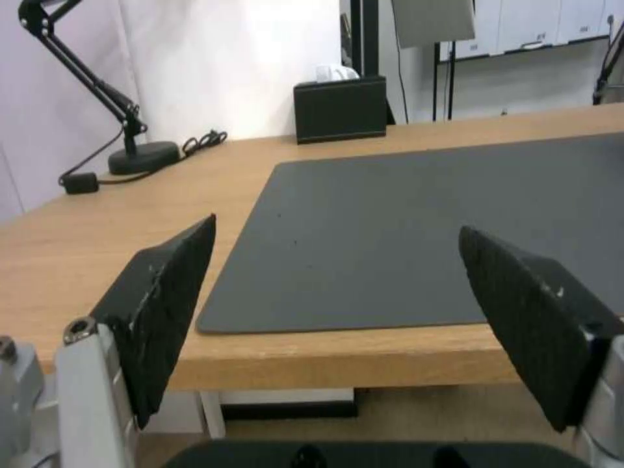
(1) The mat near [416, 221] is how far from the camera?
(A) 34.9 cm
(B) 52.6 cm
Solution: A
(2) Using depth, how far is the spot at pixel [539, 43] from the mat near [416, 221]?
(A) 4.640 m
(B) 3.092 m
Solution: B
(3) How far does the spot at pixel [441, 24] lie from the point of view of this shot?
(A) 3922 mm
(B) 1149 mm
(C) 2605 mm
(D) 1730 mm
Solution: D
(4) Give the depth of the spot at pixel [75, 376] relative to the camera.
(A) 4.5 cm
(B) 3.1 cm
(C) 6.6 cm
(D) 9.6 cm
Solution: C
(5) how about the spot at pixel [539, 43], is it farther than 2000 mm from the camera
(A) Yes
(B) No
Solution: A
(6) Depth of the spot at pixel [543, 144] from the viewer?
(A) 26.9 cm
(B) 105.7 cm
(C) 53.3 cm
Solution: C
